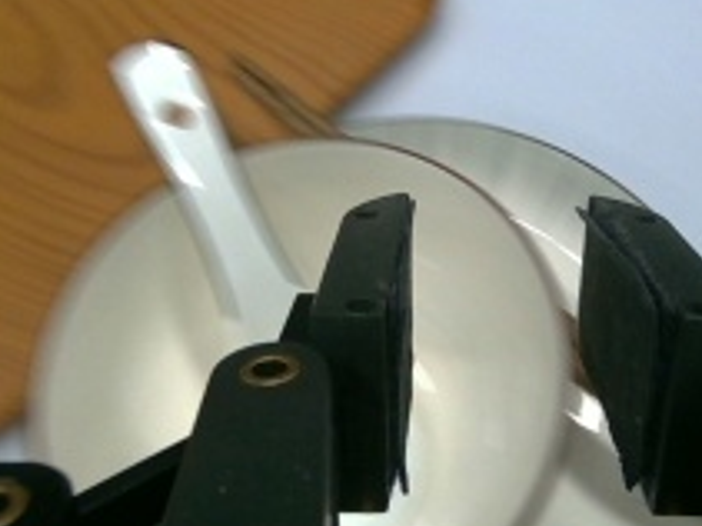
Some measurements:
Pixel (114,337) sits 174 mm from the camera.
Between the bowl seen at (144,381) and the spoon seen at (187,164), the distance is 52 mm.
From the viewpoint of this photo, the bowl seen at (144,381) is 178 mm away.
The depth at the spoon seen at (187,164) is 178 mm.
Pixel (94,261) has a depth from the camera of 174 mm.
